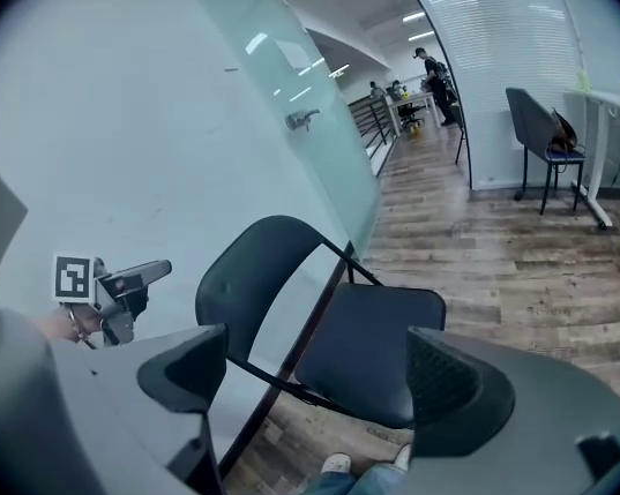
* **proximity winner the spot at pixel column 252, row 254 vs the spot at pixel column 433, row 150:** spot at pixel column 252, row 254
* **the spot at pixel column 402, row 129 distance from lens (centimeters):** 341
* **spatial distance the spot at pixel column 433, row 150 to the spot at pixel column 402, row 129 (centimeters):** 205
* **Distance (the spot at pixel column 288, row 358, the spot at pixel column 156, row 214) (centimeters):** 90
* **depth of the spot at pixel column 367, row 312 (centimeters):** 55
